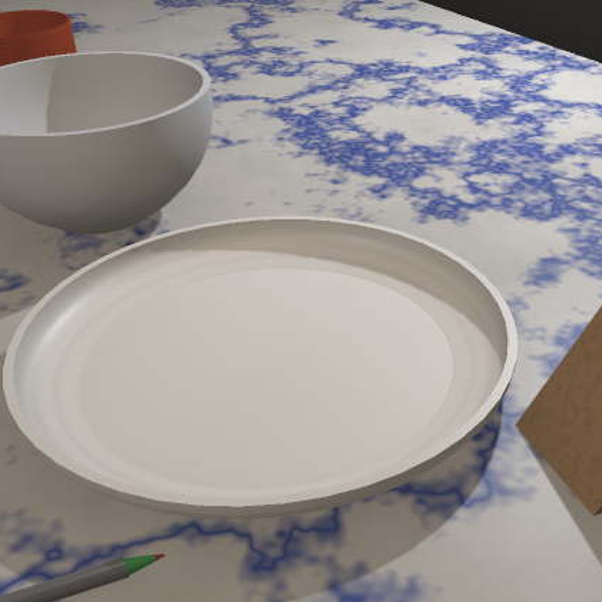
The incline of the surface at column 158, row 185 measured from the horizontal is 63°.
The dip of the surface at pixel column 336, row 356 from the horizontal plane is 0°.
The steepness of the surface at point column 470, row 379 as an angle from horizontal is 20°.
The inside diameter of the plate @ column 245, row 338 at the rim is 23 cm.
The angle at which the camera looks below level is 31°.
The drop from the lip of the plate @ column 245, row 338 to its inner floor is 2 cm.
